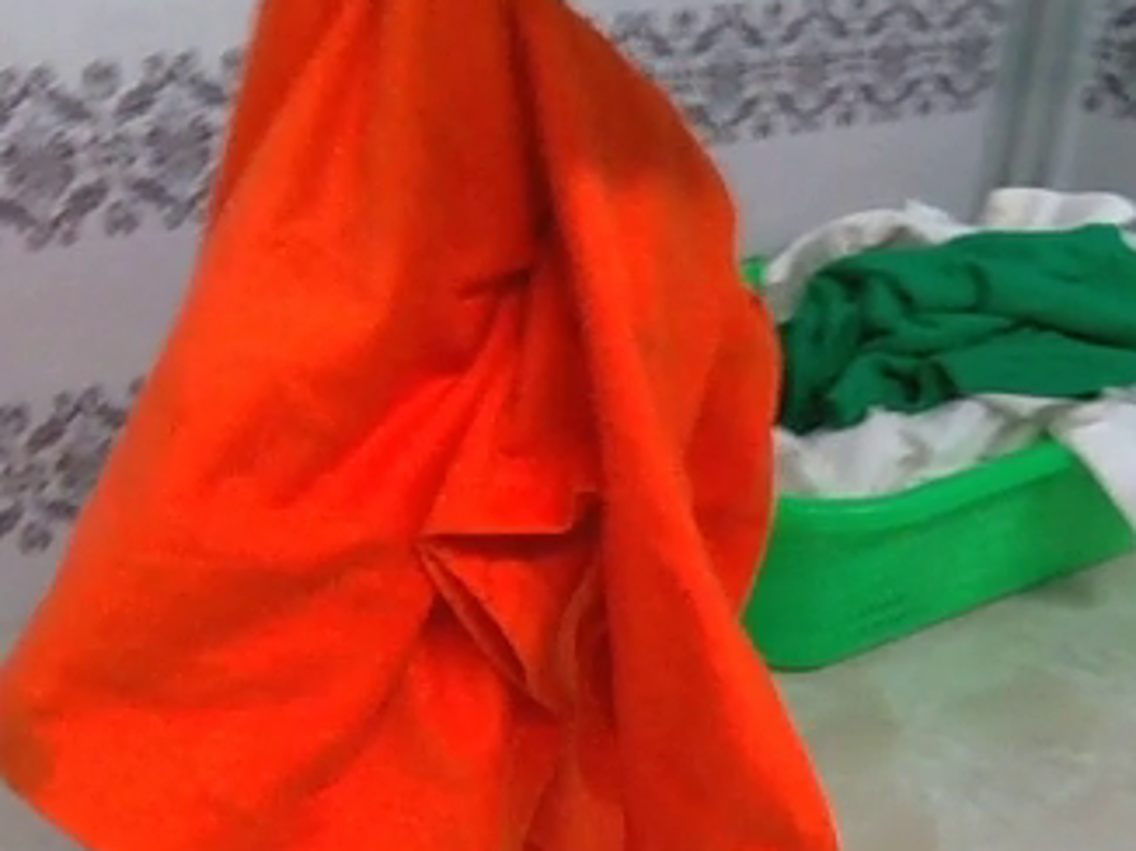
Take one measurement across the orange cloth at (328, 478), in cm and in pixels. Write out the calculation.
Real size: about 15.9 cm
Opposite edges: (88, 507), (766, 426)
Apparent size = sqrt((766 - 88)^2 + (507 - 426)^2) = 683 px
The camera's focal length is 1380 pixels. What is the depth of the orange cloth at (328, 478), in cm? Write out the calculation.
Depth = focal length * real size / apparent size = 1380 * 15.9 / 683 = 32.1 cm
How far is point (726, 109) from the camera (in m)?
0.716
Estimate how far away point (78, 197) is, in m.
0.564
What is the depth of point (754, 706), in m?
0.283
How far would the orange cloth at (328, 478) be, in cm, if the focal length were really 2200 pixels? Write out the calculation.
Depth = focal length * real size / apparent size = 2200 * 15.9 / 683 = 51.2 cm
